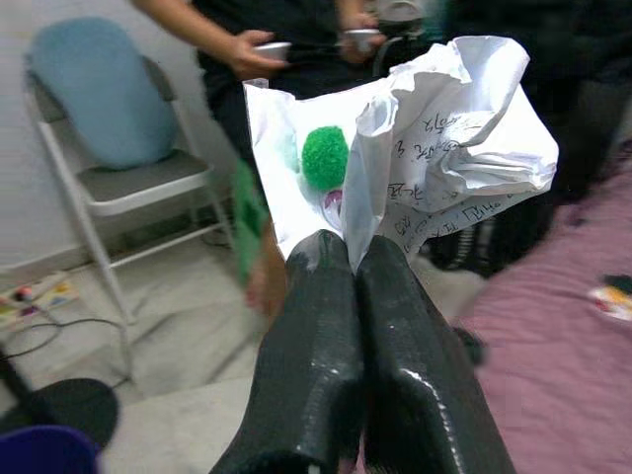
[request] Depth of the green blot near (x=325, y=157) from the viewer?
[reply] 12 cm
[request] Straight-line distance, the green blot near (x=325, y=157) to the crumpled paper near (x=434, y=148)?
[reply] 3 cm
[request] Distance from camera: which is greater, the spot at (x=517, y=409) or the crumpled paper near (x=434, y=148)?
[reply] The spot at (x=517, y=409)
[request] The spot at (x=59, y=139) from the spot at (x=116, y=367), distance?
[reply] 68 cm
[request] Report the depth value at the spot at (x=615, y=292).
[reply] 59 cm
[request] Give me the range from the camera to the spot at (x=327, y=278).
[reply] 7 cm
